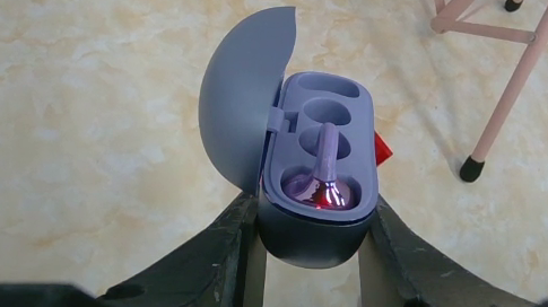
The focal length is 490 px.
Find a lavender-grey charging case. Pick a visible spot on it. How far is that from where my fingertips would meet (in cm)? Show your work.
Where the fingertips would meet: pixel (310, 202), depth ≈ 14.9 cm
Lavender-grey charging case: pixel (264, 113), depth ≈ 11.4 cm
Forward = object depth − fingertip depth = 11.4 − 14.9 = -3.5 cm
Right of the fingertips ≈ -1.1 cm
Down from the fingertips ≈ -2.5 cm
Distance = √(forward² + right² + down²) = √((-3.5)² + (-1.1)² + (-2.5)²) = 4.4 cm
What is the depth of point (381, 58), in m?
0.54
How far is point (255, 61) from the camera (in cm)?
11.7
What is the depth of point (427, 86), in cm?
54.9
